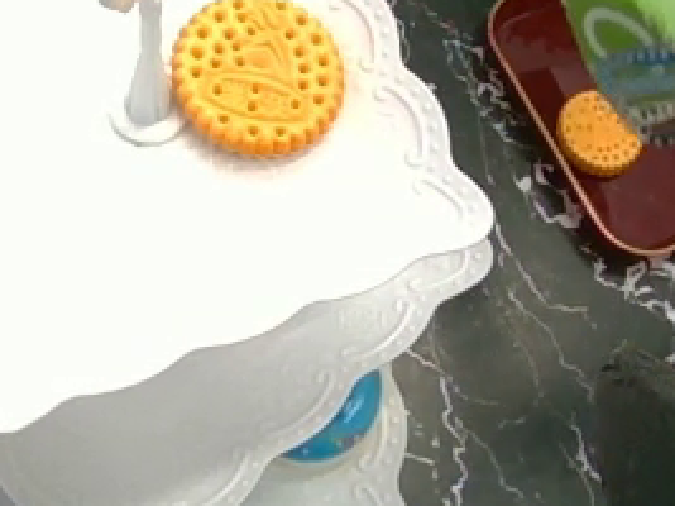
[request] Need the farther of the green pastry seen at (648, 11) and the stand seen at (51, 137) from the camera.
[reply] green pastry
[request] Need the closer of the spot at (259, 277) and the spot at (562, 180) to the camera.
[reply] spot at (259, 277)
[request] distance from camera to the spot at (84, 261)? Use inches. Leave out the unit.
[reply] 11.0
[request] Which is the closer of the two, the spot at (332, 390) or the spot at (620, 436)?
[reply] spot at (620, 436)
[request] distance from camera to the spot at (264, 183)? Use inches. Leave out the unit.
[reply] 11.7
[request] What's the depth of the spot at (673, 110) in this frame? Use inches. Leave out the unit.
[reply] 15.7
